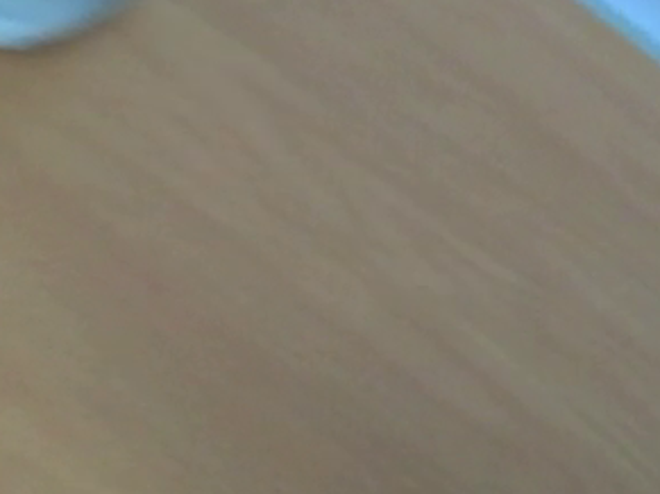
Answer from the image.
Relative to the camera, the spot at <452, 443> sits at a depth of 32.8 centimetres.
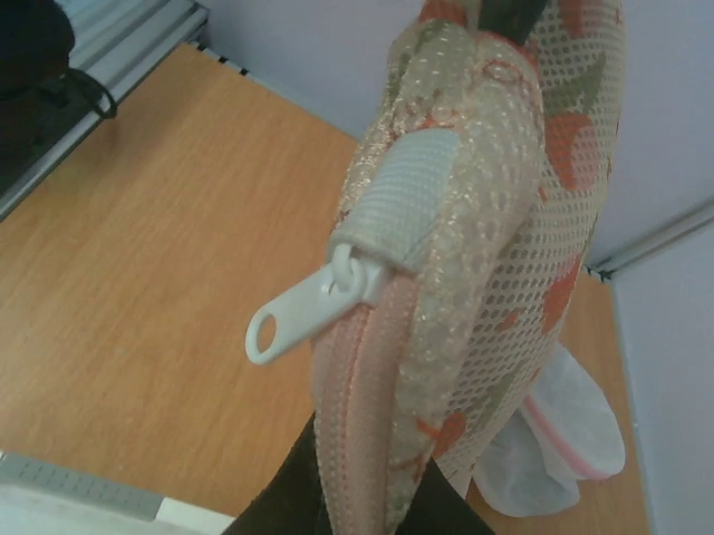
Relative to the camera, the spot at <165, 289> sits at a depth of 36.9 centimetres.
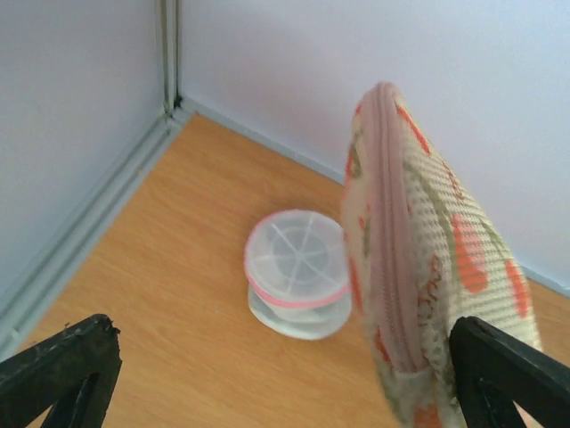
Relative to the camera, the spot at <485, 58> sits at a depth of 44.1 centimetres.
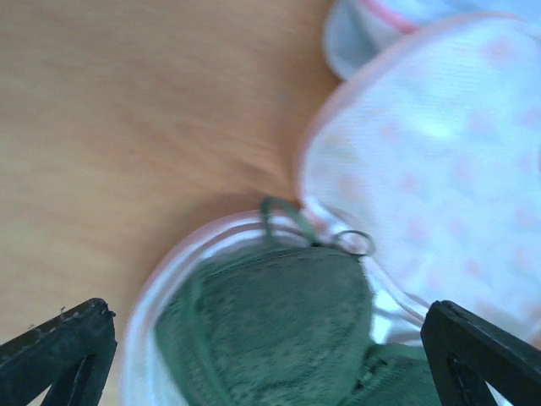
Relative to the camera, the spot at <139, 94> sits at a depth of 23.1 centimetres.
